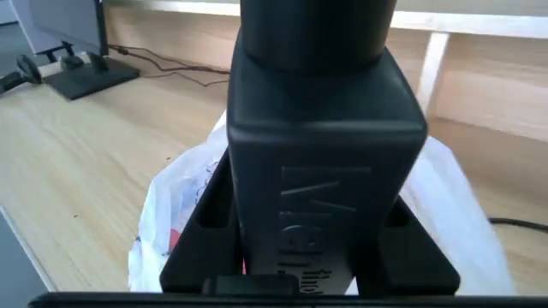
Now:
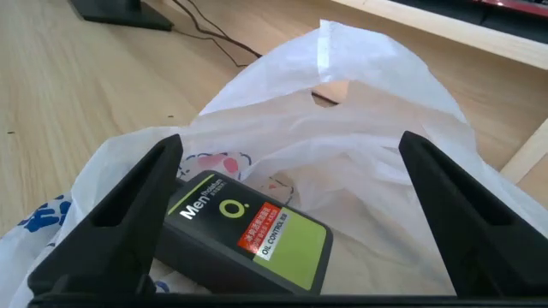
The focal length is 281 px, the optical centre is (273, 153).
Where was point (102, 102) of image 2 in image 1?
[118, 168]
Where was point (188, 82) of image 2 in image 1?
[171, 121]
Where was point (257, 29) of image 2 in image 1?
[208, 45]
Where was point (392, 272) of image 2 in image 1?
hidden
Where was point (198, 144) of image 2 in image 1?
[192, 179]
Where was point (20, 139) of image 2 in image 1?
[84, 218]
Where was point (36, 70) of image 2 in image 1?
[64, 163]
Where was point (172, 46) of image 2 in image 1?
[146, 92]
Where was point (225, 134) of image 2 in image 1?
[207, 166]
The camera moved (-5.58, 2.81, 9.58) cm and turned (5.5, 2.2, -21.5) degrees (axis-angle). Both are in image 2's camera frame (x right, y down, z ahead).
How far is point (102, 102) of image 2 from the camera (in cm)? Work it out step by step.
Match in image 1: (118, 168)
Lens distortion: small
With the camera's turn undone = (118, 168) rotated by (-5.5, -2.2, 21.5) degrees = (104, 134)
Shift in y = 134 − 102 = 32 px
Pixels from centre = 134 − 153 = -19 px
Depth = (focal length × move down − pixels from centre × move ahead) ÷ shift = (281 × 2.81 − (-19) × 9.58) ÷ 32 = (789.61 − (-182.02)) ÷ 32 = 971.63 ÷ 32 = 30.4 cm
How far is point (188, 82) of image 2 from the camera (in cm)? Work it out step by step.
Match in image 1: (171, 121)
Lens distortion: small
With the camera's turn undone = (171, 121) rotated by (-5.5, -2.2, 21.5) degrees = (174, 110)
Shift in y = 110 − 82 = 28 px
Pixels from centre = 110 − 153 = -43 px
Depth = (focal length × move down − pixels from centre × move ahead) ÷ shift = (281 × 2.81 − (-43) × 9.58) ÷ 28 = (789.61 − (-411.94)) ÷ 28 = 1201.55 ÷ 28 = 42.9 cm
